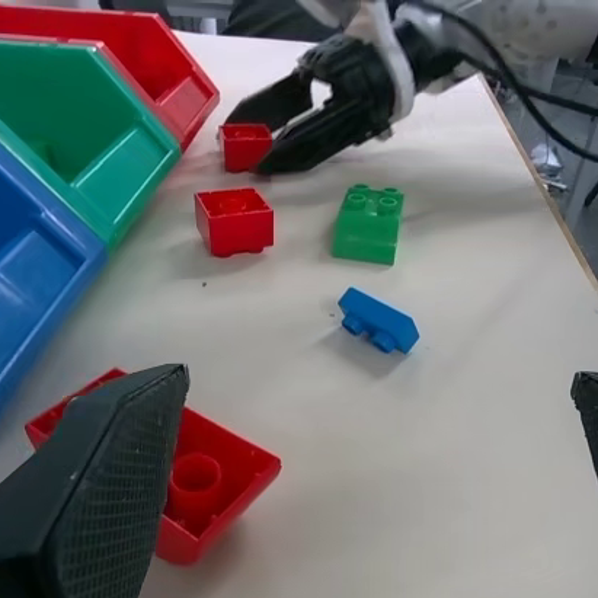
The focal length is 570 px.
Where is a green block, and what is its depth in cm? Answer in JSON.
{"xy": [368, 214], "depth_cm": 27.9}
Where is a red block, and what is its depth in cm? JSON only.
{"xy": [233, 217], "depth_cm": 26.8}
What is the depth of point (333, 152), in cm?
35.6
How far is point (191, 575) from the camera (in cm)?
14.3
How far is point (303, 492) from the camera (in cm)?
16.6
